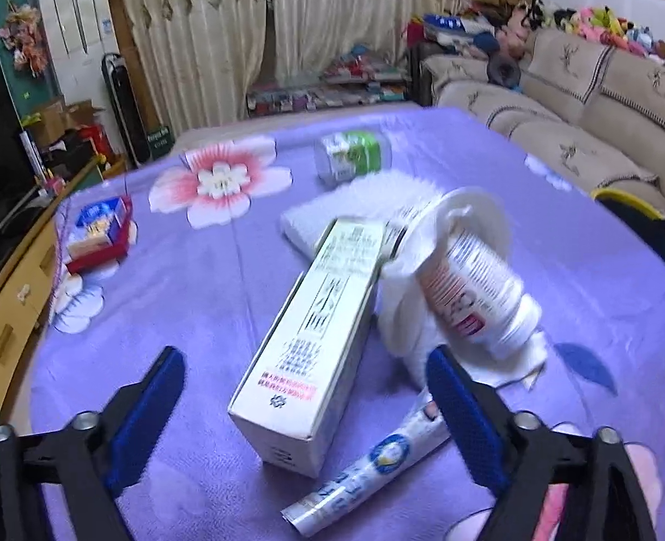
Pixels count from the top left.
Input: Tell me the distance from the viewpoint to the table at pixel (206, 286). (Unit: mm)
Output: Around 246mm
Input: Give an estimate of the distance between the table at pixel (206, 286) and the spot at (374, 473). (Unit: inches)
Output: Around 7.3in
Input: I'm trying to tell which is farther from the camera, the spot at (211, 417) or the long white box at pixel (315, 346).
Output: The spot at (211, 417)
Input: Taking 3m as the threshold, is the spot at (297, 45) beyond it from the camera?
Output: No
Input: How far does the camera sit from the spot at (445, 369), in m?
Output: Around 0.096m
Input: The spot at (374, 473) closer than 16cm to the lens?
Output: Yes
